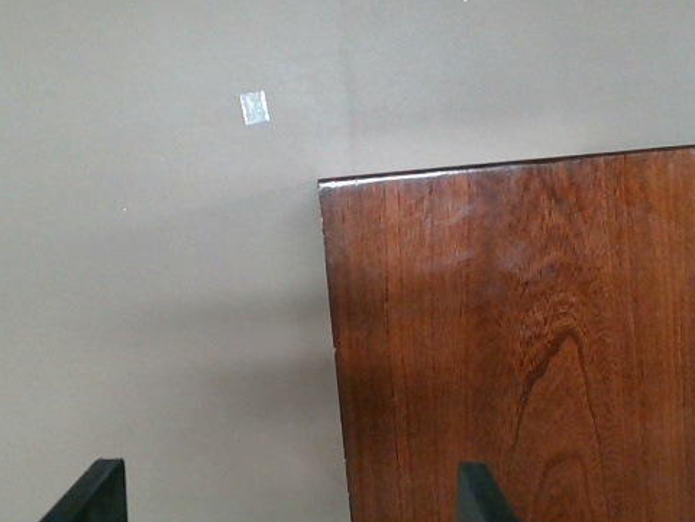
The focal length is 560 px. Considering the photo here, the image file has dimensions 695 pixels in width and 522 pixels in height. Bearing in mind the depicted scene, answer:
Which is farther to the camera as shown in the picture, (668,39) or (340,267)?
(668,39)

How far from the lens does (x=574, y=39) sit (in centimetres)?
55.4

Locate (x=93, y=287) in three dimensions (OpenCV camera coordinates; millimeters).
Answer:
(-261, 28, 566)

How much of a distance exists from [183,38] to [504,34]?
0.31 m

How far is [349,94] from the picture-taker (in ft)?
1.81

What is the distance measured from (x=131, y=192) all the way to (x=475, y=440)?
397mm

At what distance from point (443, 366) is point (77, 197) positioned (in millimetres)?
401

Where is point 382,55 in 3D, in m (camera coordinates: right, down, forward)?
(0.034, -0.199, 0.547)

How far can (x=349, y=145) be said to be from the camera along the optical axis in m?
0.56

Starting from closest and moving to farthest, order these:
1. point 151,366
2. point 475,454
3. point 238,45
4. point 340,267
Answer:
1. point 340,267
2. point 475,454
3. point 238,45
4. point 151,366

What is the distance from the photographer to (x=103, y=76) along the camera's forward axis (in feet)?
1.76

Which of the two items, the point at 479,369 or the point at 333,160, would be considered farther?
the point at 333,160

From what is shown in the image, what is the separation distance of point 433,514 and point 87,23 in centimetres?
52.8

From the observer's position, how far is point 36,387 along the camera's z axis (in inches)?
22.77

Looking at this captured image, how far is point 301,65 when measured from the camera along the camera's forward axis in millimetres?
544

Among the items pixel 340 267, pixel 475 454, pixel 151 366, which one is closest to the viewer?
pixel 340 267

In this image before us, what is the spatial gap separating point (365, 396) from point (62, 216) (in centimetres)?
37.3

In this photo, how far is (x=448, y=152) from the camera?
1.849ft

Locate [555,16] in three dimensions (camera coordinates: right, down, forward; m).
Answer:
(0.201, -0.237, 0.550)

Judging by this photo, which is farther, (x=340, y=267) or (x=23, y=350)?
(x=23, y=350)

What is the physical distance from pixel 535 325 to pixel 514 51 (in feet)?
1.00

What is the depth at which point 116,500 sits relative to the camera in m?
0.14

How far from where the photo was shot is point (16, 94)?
0.54 m
